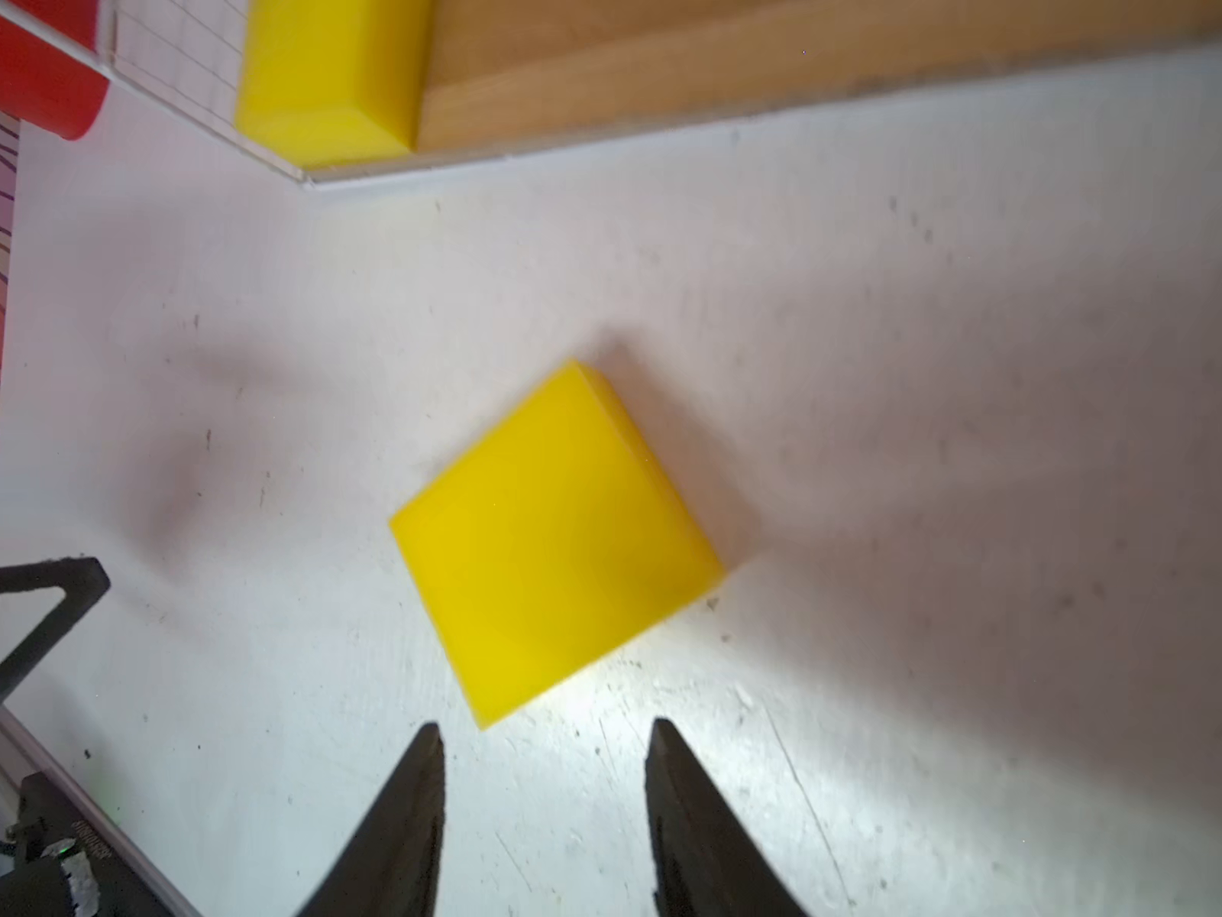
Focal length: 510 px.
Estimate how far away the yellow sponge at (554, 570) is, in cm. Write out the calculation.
Physical span: about 6.8 cm
Edges: (475, 445), (606, 652)
Apparent span = sqrt((606 - 475)^2 + (652 - 445)^2) = 245 px
Distance from the camera = focal length * physical span / apparent span = 510 * 6.8 / 245 = 14.2 cm
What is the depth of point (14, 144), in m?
0.471
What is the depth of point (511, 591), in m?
0.151
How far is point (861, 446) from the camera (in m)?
0.132
